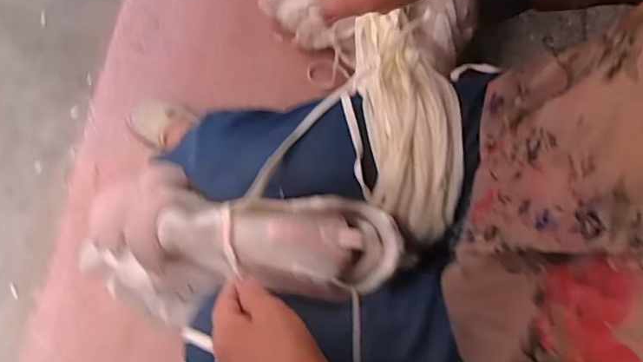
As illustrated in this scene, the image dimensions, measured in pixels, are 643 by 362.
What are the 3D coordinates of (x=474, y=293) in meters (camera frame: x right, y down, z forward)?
(0.106, 0.078, 0.348)

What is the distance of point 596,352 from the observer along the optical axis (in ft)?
0.74

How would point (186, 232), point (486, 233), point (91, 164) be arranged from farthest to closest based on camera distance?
point (91, 164) → point (186, 232) → point (486, 233)

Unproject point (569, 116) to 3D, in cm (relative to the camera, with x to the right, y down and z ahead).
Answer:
(13.1, -3.4, 25.8)

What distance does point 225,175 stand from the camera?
0.47 metres

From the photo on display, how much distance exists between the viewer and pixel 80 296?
2.973 ft

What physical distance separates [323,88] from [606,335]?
2.511 ft

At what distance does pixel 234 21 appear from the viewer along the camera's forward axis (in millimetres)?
1001

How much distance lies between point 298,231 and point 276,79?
1.973 ft

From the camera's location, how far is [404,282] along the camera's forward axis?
46.6cm

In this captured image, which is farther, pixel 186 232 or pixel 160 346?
pixel 160 346

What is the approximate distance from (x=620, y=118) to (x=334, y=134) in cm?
27.7

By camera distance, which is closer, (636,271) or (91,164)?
(636,271)

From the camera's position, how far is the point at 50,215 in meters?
0.91

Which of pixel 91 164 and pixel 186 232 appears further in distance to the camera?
pixel 91 164

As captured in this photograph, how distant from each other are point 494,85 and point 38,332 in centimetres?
87.9

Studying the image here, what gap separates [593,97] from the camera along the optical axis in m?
0.24

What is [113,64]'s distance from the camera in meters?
0.93

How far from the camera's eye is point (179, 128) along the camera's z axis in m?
0.83

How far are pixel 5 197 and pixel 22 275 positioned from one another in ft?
0.49

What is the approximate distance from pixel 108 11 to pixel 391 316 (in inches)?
34.23

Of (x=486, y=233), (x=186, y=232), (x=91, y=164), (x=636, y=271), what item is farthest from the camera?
(x=91, y=164)

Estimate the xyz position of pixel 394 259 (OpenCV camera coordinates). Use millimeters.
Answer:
(67, 71, 457)
